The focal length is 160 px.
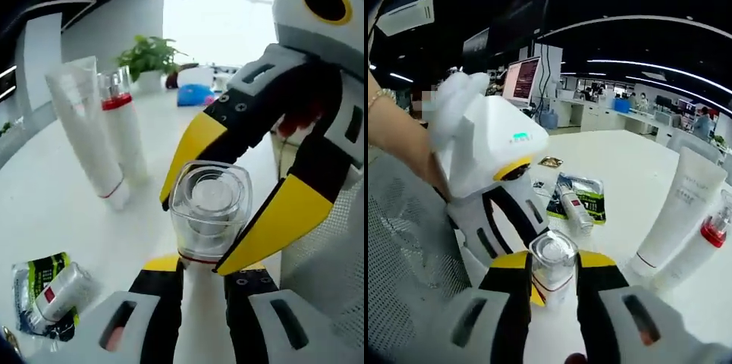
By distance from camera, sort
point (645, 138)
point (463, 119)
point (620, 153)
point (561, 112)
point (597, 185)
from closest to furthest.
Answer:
1. point (463, 119)
2. point (597, 185)
3. point (620, 153)
4. point (645, 138)
5. point (561, 112)

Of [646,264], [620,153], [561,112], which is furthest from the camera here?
[561,112]

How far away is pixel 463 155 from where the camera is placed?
0.249 feet

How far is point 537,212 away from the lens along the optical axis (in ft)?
0.516

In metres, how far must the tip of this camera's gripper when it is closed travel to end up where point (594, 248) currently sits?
0.130

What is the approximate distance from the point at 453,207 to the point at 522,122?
0.266 feet

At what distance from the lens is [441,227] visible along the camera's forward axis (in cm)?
22.7

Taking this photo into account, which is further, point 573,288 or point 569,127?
point 569,127

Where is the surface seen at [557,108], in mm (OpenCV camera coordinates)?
(178, -1714, 3458)

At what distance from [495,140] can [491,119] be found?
1.3 cm

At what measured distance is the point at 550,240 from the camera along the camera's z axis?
105 millimetres

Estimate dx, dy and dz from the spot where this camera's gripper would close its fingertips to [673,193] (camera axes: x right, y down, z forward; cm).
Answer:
(11.7, -4.3, 0.5)

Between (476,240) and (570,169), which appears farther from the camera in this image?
(570,169)

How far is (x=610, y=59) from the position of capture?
3.683 metres

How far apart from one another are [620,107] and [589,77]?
3.508 metres

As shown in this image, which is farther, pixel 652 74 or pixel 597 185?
pixel 652 74

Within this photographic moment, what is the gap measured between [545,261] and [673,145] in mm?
1246

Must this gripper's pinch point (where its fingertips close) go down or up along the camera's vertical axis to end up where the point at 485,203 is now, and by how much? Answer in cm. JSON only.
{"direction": "up", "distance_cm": 3.7}

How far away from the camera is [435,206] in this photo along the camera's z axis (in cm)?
25.0

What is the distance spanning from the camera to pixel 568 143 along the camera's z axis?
2.124 feet

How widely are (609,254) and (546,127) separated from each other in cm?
361.3

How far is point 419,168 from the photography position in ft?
0.380

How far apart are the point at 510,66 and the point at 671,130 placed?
7.773 feet

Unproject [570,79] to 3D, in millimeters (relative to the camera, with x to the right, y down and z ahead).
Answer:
(716, -3772, 4996)

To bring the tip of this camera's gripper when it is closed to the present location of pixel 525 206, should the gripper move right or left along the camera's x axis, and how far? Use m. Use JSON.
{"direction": "left", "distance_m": 0.039}

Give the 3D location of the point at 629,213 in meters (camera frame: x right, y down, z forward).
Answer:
(0.168, 0.067, 0.306)

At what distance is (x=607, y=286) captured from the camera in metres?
0.060
